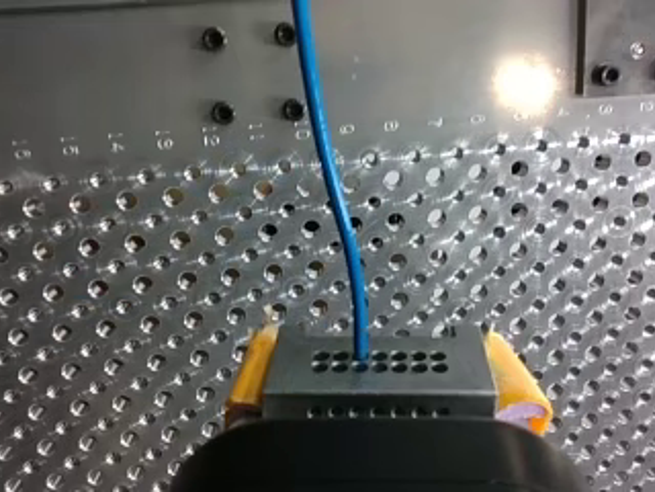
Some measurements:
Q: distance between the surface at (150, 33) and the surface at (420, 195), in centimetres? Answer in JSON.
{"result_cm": 13.6}

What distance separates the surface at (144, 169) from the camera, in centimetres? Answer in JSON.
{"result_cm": 28.0}

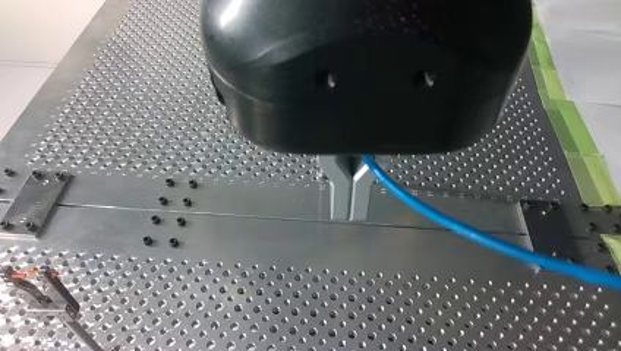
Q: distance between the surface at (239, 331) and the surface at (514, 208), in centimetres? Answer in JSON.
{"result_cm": 36.5}

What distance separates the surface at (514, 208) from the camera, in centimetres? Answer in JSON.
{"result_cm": 56.0}

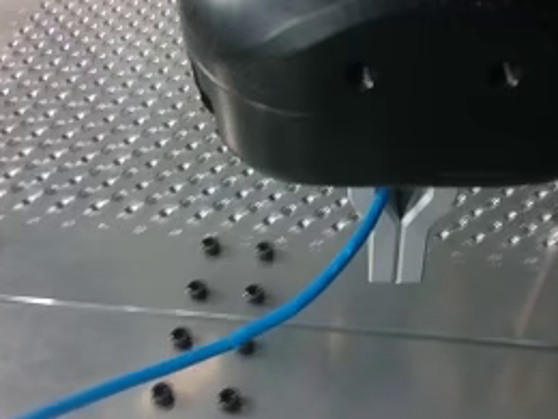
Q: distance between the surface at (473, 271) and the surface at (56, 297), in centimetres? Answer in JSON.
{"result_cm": 21.7}

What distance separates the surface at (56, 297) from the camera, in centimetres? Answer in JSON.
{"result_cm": 34.5}

